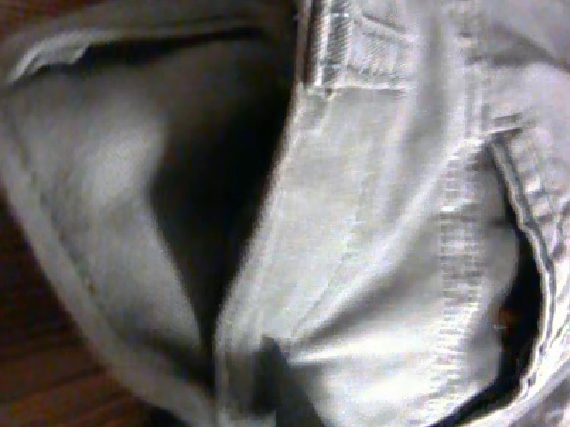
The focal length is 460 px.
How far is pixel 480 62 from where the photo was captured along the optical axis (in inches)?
5.87

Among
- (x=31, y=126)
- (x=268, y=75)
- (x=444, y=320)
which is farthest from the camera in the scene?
(x=444, y=320)

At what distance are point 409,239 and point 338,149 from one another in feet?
0.117

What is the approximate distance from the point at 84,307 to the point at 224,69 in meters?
0.053

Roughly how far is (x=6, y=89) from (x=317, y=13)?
6.0cm

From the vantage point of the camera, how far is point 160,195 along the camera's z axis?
8.5 cm

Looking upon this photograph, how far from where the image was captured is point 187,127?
0.087 metres

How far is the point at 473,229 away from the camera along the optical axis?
0.453 ft

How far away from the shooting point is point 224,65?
0.296 ft

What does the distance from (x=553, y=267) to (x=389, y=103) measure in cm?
9.8

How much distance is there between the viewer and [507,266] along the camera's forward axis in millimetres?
152

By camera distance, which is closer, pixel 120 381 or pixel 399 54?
pixel 120 381

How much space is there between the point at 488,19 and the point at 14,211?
0.513 ft

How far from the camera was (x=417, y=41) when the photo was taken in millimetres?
122

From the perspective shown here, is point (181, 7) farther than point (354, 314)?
No

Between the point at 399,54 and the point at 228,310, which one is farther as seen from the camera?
the point at 399,54

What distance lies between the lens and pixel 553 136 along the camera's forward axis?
0.175m

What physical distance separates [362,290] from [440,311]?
2.9 centimetres

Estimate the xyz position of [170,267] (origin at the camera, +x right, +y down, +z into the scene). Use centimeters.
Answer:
(-2.2, 1.0, 8.6)

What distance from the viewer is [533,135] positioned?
164 millimetres

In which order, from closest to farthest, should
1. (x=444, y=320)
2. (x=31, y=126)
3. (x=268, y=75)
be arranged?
1. (x=31, y=126)
2. (x=268, y=75)
3. (x=444, y=320)

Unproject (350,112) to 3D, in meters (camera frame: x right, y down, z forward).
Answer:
(0.014, -0.023, 0.103)

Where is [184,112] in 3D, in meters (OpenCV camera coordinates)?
(-0.019, -0.019, 0.086)
